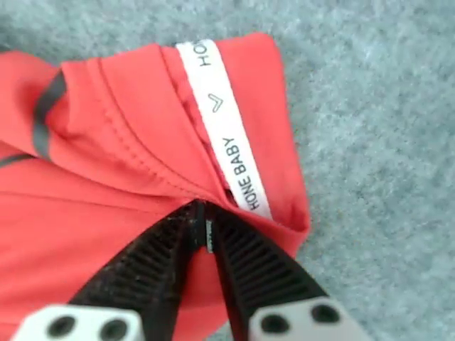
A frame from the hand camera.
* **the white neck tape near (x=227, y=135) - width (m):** 0.012
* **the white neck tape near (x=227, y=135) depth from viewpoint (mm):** 110
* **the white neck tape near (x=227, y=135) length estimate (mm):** 63
